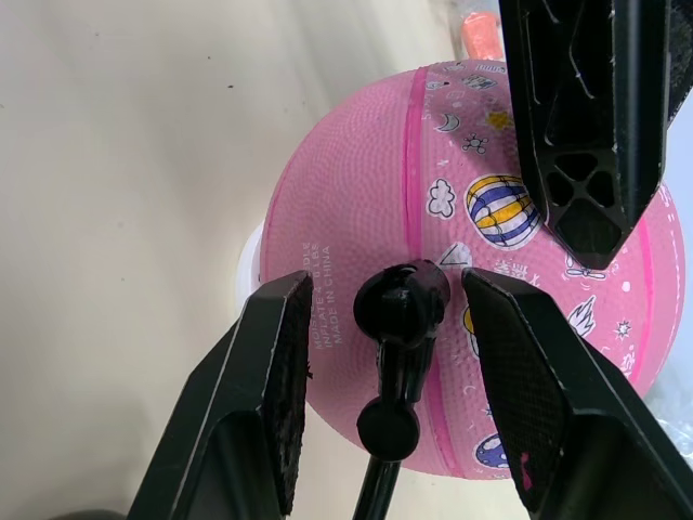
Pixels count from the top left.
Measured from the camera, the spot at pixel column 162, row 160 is 0.193 m away.
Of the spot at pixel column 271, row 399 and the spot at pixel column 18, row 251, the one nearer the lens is the spot at pixel column 271, row 399.
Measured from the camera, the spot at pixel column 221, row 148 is 0.218 m away.
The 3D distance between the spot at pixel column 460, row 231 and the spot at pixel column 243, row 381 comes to 0.070 m.
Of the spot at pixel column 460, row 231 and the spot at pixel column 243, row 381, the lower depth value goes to the spot at pixel column 243, row 381.
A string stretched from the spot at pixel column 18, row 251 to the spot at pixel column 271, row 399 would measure 0.135 m.
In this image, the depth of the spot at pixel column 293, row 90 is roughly 0.270 m.
